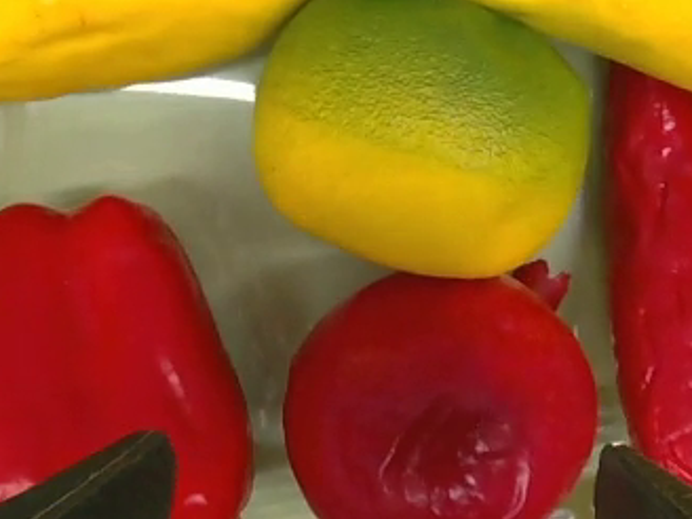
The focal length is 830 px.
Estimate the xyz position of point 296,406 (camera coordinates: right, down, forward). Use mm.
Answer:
(-11, 33, 183)

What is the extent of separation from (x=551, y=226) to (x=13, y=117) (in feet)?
0.465

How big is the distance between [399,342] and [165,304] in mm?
51

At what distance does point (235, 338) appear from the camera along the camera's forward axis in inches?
9.26

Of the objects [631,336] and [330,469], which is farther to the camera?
[631,336]

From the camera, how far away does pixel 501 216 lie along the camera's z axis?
0.540ft

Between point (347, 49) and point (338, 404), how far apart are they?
0.235ft

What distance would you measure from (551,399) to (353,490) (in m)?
0.046

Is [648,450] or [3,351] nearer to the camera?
[3,351]

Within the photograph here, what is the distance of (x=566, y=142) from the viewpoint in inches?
6.62

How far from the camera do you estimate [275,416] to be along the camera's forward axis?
0.782 feet

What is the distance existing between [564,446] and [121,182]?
134 mm

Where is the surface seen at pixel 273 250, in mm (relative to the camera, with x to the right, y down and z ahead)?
(-20, -2, 231)

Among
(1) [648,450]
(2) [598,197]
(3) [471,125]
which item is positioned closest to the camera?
(3) [471,125]

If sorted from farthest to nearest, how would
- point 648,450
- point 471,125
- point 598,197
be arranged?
point 598,197, point 648,450, point 471,125

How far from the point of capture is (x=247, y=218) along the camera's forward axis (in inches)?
9.04

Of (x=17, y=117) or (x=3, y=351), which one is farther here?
(x=17, y=117)

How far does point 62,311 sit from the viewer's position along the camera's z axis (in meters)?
0.179

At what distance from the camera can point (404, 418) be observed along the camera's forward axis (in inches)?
6.70

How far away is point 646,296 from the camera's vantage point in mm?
206

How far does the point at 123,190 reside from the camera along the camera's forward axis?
228 millimetres

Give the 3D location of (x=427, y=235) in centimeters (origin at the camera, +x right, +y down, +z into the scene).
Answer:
(1.7, -0.5, 16.8)

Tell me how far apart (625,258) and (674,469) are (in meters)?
0.055
